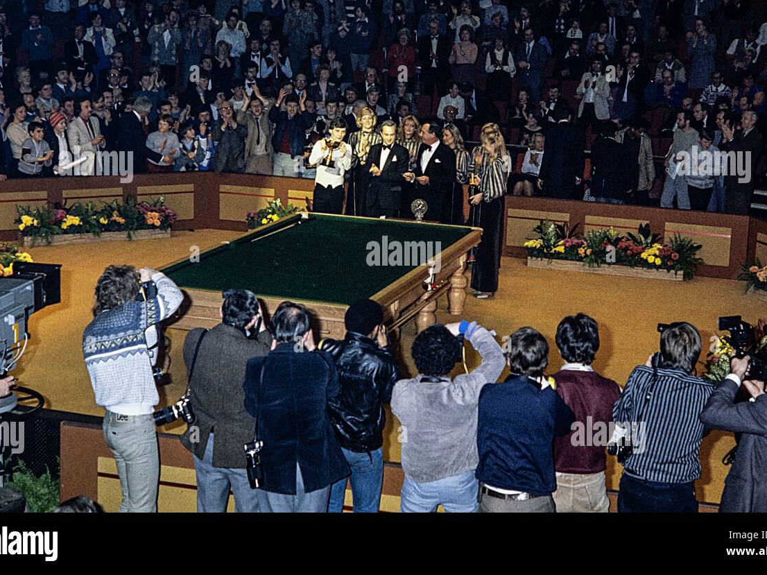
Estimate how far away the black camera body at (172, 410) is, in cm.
618.8
